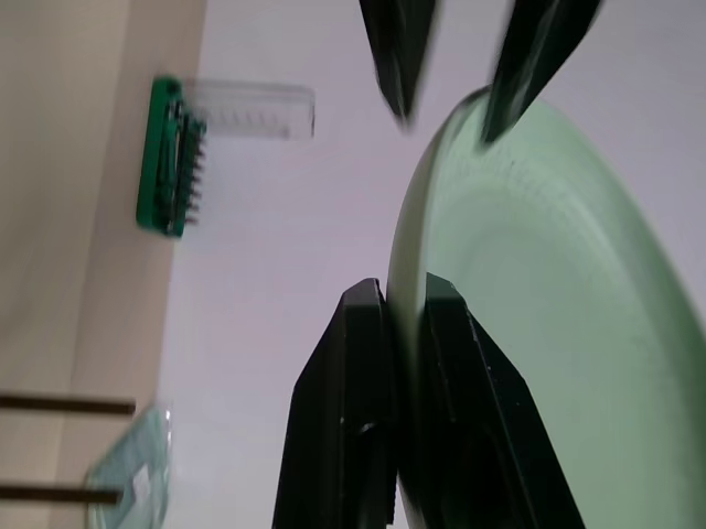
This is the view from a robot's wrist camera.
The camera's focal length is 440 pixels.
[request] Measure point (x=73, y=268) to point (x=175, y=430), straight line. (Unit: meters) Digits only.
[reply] 0.288
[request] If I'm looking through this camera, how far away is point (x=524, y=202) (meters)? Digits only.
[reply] 0.165
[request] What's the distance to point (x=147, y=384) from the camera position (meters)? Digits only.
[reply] 0.490
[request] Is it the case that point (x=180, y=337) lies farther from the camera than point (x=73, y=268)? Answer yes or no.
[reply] yes
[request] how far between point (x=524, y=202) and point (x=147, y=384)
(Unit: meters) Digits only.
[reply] 0.466
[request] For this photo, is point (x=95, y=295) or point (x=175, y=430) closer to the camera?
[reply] point (x=95, y=295)
